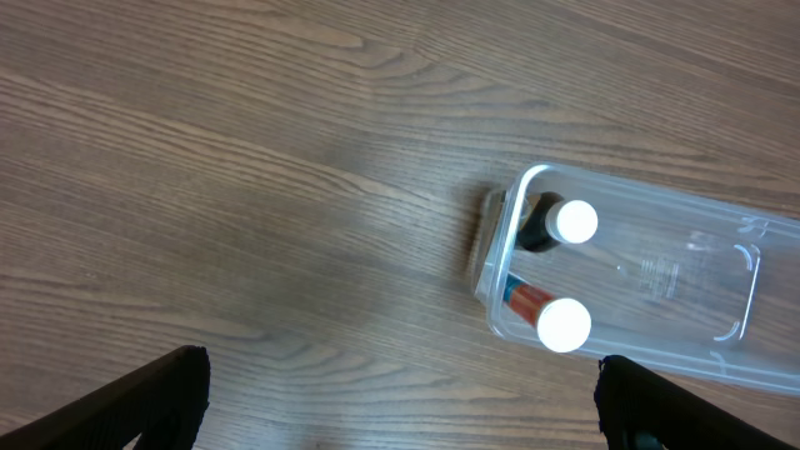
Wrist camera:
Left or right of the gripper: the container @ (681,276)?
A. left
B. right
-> B
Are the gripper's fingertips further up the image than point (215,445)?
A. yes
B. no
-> A
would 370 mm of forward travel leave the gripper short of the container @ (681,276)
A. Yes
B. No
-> B
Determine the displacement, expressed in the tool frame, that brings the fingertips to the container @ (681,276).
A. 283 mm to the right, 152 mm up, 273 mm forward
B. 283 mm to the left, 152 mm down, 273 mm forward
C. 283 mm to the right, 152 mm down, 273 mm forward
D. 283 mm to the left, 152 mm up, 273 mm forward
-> C
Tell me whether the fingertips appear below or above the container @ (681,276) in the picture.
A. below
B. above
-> A
